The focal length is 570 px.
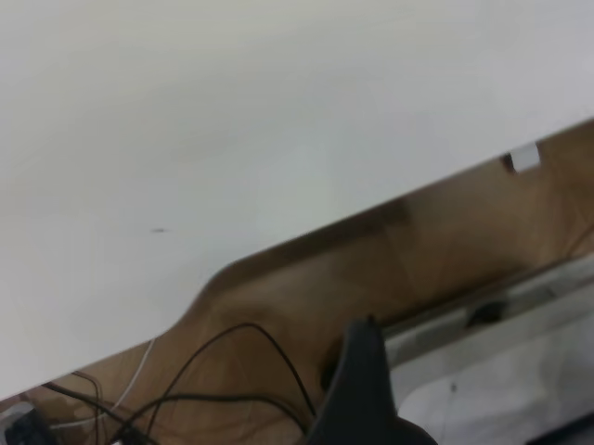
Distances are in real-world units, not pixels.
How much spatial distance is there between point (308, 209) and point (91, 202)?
4.95 inches

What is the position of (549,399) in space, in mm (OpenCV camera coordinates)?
(282, 195, 659)

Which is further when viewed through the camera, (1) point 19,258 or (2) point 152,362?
(2) point 152,362

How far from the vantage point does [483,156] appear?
36.0 cm

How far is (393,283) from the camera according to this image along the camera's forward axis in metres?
1.06

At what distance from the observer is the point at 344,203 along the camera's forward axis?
1.131ft

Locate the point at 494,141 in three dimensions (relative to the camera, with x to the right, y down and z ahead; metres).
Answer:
(0.121, -0.056, 0.362)

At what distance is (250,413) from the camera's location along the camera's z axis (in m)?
1.02

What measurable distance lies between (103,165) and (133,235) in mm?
46

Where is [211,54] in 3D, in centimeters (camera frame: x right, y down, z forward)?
(-5.7, -10.8, 35.3)

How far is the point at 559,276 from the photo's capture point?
0.84 meters

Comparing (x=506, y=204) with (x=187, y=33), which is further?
(x=506, y=204)

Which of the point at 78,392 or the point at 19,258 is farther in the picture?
the point at 78,392

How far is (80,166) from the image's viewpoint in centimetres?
33.2

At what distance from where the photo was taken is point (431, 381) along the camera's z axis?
2.147 ft

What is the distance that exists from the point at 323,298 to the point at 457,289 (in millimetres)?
254

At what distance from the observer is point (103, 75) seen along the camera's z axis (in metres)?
0.34

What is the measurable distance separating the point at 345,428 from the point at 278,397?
98.3 cm

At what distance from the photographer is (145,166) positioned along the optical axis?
33.6 cm

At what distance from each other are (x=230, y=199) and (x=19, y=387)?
0.15 meters

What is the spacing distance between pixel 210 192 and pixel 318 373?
0.76 meters
